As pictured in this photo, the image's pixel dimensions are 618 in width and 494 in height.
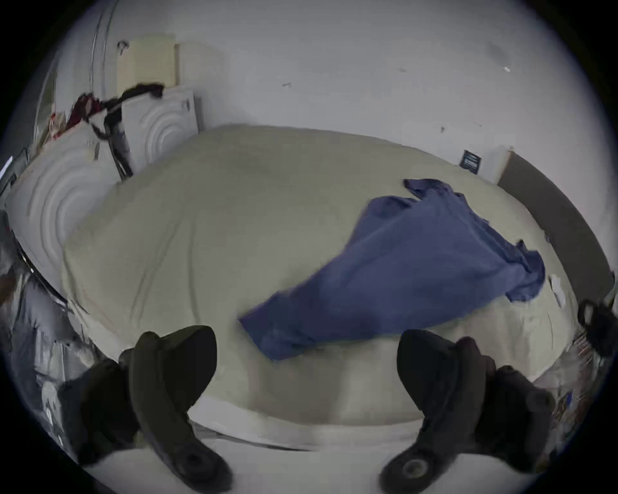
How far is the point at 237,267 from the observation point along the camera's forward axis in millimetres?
236

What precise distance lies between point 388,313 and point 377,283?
1.65 inches

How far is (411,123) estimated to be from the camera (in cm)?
81.6

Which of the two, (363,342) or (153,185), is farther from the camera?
(153,185)

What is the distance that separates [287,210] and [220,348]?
9.49 inches

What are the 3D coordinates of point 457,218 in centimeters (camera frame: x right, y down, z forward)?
(35.1, -6.8, 33.5)

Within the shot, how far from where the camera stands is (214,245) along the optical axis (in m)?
0.258

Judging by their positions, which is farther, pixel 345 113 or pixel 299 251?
pixel 345 113

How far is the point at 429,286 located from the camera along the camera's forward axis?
0.735 feet

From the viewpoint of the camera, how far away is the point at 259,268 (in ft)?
0.780

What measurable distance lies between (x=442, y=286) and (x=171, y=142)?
3.999 feet

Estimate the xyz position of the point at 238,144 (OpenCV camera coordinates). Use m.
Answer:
(-0.259, -0.377, 0.568)

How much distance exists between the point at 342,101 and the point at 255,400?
1.253 m

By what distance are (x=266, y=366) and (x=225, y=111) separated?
1458 mm

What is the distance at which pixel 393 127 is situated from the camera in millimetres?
870

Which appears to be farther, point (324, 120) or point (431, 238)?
point (324, 120)

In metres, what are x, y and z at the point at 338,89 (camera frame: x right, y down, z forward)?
(0.166, -0.915, 0.783)

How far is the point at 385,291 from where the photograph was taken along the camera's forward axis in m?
0.218

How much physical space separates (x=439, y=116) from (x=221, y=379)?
140.6cm

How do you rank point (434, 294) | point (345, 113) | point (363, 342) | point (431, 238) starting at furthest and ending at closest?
point (345, 113) > point (431, 238) > point (434, 294) > point (363, 342)

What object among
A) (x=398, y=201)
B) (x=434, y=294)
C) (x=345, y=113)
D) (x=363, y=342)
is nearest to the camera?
(x=363, y=342)

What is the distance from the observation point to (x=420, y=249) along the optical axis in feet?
0.880

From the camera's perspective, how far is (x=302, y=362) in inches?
6.63
